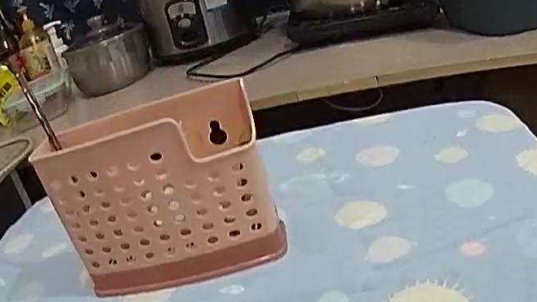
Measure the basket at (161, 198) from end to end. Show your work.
True size: about 16.0 cm
Edge pixels: (132, 109), (185, 283)
Apparent size = sqrt((185 - 132)^2 + (283 - 109)^2) = 182 px
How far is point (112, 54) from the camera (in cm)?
95.4
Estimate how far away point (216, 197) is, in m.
0.402
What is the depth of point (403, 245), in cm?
39.8
